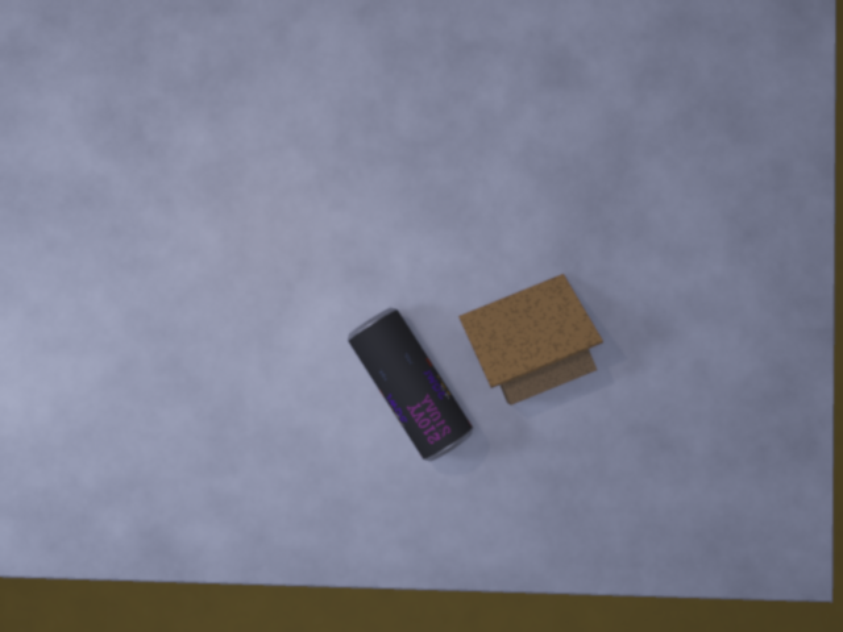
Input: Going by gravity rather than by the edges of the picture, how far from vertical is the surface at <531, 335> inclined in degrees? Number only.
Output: 56
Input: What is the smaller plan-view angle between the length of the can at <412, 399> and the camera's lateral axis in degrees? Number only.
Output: 57
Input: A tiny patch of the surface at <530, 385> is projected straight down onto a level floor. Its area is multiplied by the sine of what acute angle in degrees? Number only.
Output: 90
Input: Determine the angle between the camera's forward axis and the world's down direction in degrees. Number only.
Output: 3
